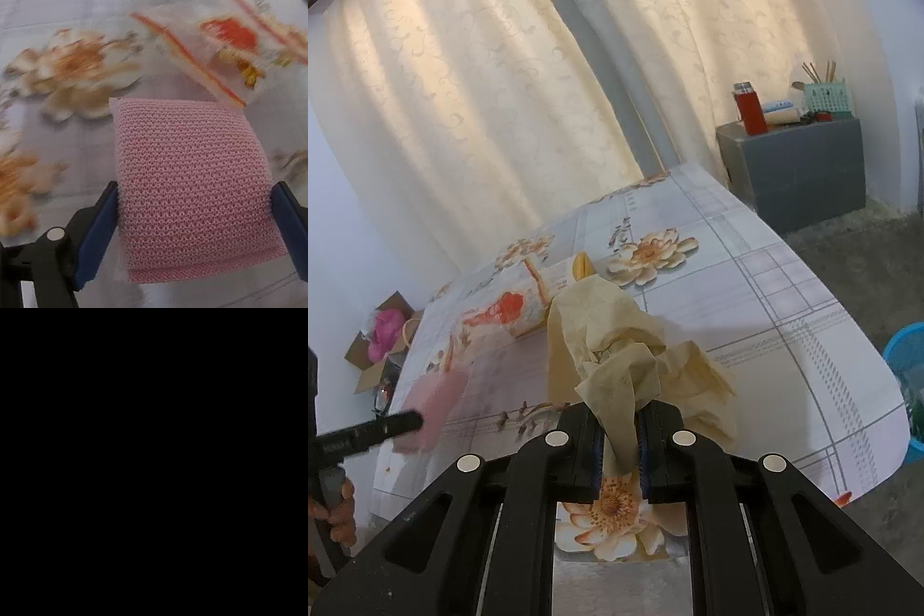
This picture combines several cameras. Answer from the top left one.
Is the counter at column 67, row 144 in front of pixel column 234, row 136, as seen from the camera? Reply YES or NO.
NO

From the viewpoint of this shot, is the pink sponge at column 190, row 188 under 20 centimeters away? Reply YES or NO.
YES

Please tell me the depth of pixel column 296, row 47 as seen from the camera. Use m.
0.280 meters

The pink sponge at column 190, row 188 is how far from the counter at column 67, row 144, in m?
0.110 meters

